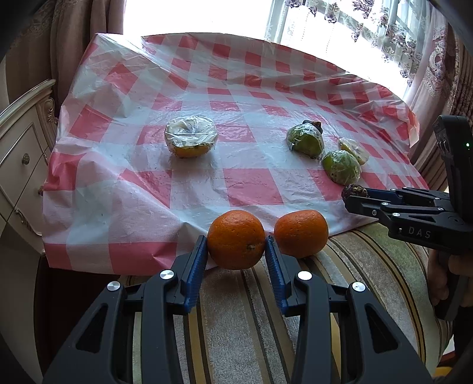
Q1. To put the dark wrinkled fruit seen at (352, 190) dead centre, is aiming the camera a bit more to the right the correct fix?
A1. yes

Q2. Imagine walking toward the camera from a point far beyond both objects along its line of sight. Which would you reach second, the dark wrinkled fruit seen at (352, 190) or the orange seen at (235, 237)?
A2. the orange

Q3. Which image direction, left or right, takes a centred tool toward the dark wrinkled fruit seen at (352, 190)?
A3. right

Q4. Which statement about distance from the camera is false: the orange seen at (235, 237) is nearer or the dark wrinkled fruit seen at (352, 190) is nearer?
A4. the dark wrinkled fruit is nearer

